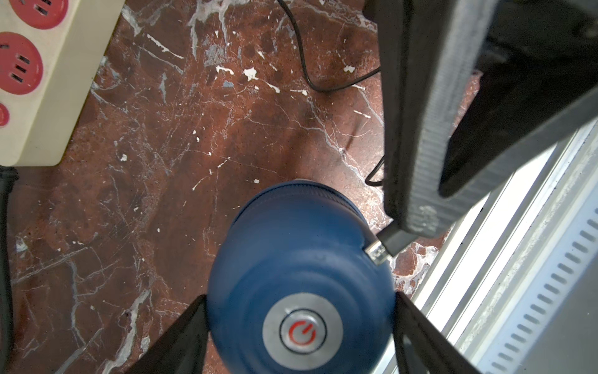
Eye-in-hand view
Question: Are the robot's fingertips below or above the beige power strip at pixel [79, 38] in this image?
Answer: In the image, the robot's fingertips are below the beige power strip at pixel [79, 38].

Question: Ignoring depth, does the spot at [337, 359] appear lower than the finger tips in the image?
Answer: Yes.

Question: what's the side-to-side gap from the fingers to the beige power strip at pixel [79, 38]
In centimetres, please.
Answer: 15.4 centimetres left to line up with the beige power strip at pixel [79, 38].

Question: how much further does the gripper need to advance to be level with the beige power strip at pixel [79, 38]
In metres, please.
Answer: About 0.115 metres along the axis.

